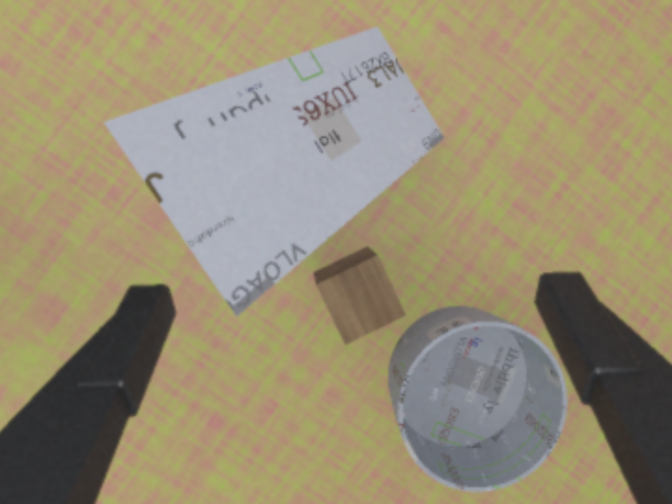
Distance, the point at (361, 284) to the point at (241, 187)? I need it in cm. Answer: 10 cm
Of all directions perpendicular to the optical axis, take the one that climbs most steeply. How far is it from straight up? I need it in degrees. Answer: 80°
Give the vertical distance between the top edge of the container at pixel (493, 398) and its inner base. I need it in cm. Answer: 4 cm
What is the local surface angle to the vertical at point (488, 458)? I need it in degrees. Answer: 4°
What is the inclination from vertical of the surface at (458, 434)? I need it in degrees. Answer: 90°
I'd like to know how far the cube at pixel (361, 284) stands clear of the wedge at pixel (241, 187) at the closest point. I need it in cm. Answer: 2 cm
